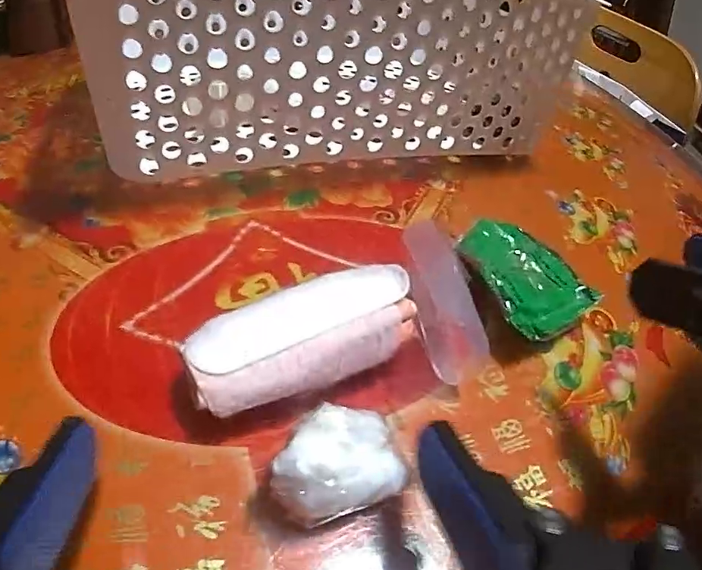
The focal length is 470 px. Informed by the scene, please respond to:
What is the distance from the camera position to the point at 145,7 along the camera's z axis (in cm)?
15.7

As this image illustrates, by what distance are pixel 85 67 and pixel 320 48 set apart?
4.35 inches

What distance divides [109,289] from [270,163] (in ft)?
0.364

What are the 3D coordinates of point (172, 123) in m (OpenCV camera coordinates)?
(-0.085, -0.080, 0.208)

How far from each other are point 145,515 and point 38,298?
11.6 cm

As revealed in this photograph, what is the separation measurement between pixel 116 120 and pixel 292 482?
0.598ft

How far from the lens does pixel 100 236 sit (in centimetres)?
21.1

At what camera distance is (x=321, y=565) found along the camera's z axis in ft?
0.405

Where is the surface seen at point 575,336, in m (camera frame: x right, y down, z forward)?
(0.110, 0.023, 0.207)

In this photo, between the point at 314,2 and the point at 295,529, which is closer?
the point at 295,529

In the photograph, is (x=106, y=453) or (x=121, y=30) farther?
(x=121, y=30)

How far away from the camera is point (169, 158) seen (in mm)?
220

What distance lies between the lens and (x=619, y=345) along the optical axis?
0.681ft

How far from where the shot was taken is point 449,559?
0.130 m

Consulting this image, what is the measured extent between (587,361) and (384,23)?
0.600 feet

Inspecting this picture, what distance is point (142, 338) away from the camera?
17.2 centimetres

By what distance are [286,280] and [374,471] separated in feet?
0.351

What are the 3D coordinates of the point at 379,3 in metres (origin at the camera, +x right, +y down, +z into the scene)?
(0.019, -0.130, 0.190)

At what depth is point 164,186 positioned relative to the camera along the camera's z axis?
246mm

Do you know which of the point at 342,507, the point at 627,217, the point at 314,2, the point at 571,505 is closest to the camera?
the point at 342,507

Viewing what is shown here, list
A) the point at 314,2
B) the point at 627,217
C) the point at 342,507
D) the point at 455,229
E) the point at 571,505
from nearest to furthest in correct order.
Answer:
the point at 342,507 < the point at 571,505 < the point at 314,2 < the point at 455,229 < the point at 627,217

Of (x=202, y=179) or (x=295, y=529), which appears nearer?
(x=295, y=529)

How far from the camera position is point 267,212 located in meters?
0.240
